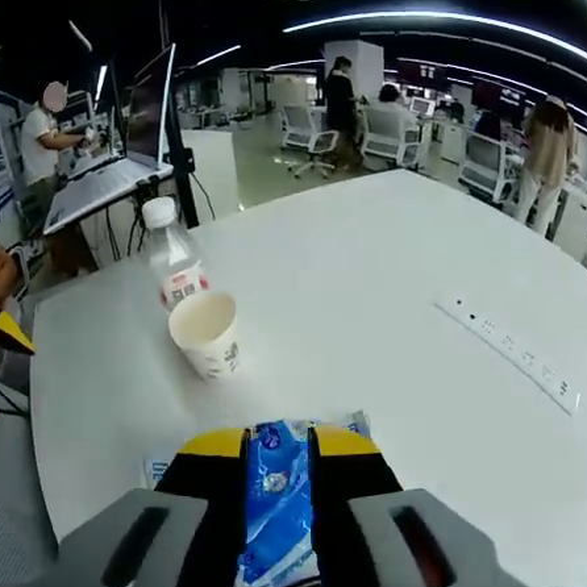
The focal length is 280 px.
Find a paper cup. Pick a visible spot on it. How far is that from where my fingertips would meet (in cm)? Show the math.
Where the fingertips would meet: pixel (293, 418), depth: about 12.8 cm
Paper cup: pixel (200, 324), depth: about 27.9 cm
Forward = object depth - fingertip depth = 27.9 - 12.8 = 15.1 cm
Right of the fingertips: about -8.2 cm
Down from the fingertips: about -3.5 cm
Straight-line distance = sqrt(forward^2 + right^2 + down^2) = sqrt(15.1^2 + (-8.2)^2 + (-3.5)^2) = 17.5 cm
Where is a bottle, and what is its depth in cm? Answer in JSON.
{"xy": [177, 269], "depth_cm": 25.8}
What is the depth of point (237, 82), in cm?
411.1
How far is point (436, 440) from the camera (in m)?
0.217
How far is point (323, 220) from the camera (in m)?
0.551
